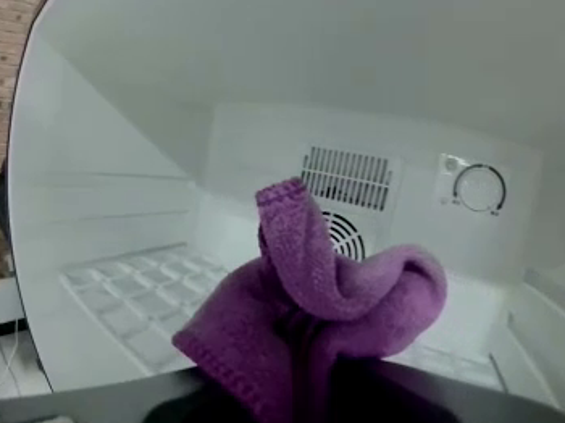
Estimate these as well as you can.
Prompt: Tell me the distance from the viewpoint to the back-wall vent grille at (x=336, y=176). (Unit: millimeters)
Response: about 221mm

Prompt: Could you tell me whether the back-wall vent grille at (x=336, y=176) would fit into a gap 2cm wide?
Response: nope

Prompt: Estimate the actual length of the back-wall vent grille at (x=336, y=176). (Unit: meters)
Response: about 0.084m

